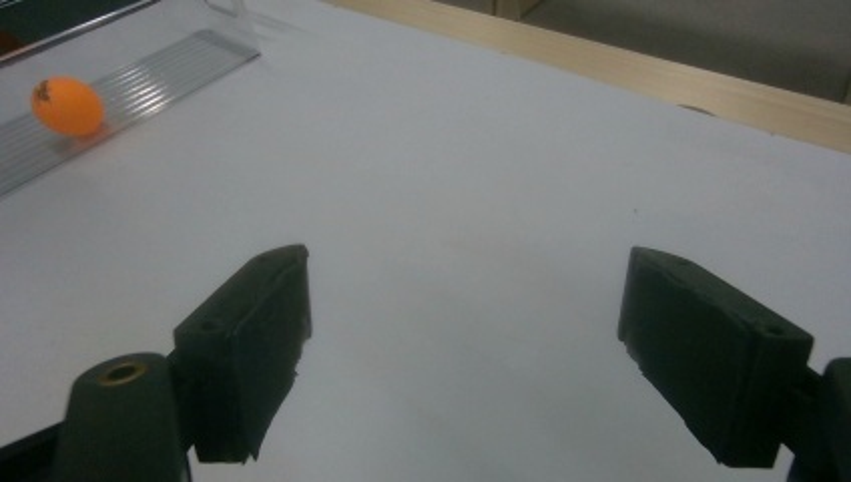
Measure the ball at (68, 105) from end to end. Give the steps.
Actual span ≈ 4.0 cm
Opposite edges: (68, 77), (68, 135)
Apparent span = 135 - 77 = 58 px
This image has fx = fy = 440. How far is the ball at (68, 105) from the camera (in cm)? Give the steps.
Depth = focal length × actual span / apparent span = 440 × 4.0 / 58 = 30.3 cm
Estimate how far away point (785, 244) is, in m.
0.228
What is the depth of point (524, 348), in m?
0.201
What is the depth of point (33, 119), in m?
0.344
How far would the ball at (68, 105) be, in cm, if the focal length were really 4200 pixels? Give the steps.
Depth = focal length × actual span / apparent span = 4200 × 4.0 / 58 = 289.7 cm
